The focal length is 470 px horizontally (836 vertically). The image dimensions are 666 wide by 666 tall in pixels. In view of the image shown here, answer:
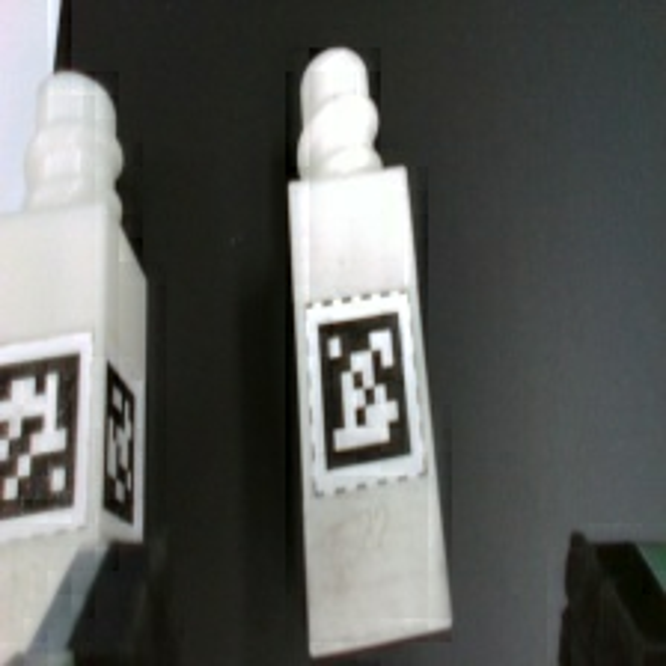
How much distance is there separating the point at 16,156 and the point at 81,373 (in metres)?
0.070

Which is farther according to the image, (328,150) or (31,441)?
(328,150)

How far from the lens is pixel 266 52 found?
16.1 centimetres

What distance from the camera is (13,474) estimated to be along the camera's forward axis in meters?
0.101

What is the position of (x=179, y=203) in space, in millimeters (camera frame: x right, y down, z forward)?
(-50, -22, 149)

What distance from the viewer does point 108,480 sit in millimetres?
108

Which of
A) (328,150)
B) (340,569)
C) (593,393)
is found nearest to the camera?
(340,569)

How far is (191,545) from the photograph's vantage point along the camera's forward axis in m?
0.130

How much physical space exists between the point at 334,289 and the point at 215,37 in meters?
0.081

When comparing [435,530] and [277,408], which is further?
[277,408]

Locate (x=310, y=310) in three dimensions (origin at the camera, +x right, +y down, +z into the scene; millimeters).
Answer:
(-6, -2, 112)

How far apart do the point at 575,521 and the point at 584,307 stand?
3.9 cm

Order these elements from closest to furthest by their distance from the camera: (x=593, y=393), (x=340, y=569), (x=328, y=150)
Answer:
(x=340, y=569)
(x=328, y=150)
(x=593, y=393)

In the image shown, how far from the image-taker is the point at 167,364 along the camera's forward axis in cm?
13.9

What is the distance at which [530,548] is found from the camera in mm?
135

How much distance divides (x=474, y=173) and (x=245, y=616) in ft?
0.348

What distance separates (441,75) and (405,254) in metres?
0.065

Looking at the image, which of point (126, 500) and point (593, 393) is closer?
point (126, 500)

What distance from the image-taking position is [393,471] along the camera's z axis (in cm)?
10.6

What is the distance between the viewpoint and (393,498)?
0.105m

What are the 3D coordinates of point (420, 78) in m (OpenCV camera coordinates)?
(0.029, -0.049, 0.163)

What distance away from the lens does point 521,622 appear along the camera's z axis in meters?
0.131
